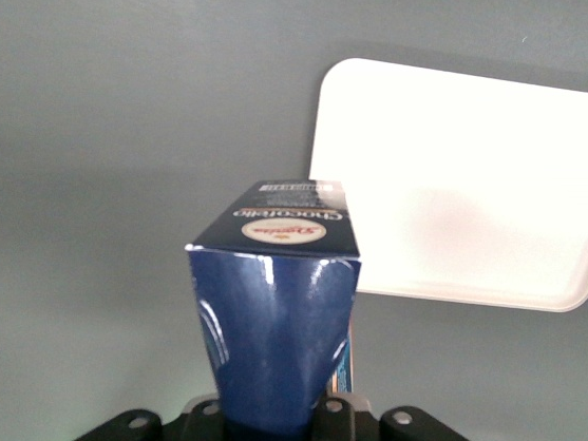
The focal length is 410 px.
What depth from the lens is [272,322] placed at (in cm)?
8.9

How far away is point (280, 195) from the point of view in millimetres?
132

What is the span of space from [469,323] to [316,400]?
1.205 feet

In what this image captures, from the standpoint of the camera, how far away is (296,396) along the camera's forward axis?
9.6 cm

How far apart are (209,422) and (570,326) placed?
44.8 cm

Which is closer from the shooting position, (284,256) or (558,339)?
(284,256)

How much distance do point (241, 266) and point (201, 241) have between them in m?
0.012

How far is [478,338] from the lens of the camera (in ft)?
1.383

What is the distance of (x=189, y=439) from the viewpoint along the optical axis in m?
0.097

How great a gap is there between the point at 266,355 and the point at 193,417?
38 millimetres

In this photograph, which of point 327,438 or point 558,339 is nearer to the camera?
point 327,438

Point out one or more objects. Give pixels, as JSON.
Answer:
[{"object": "tray", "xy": [476, 179]}]

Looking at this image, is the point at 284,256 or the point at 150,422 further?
the point at 150,422

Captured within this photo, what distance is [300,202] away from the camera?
0.125 meters

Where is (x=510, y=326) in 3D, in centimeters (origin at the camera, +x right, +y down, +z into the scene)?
(22.9, 11.2, 41.8)

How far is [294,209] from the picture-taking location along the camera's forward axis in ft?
0.385

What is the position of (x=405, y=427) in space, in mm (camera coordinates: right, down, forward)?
(28, 53, 101)

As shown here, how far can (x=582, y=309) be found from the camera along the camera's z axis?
0.411 m
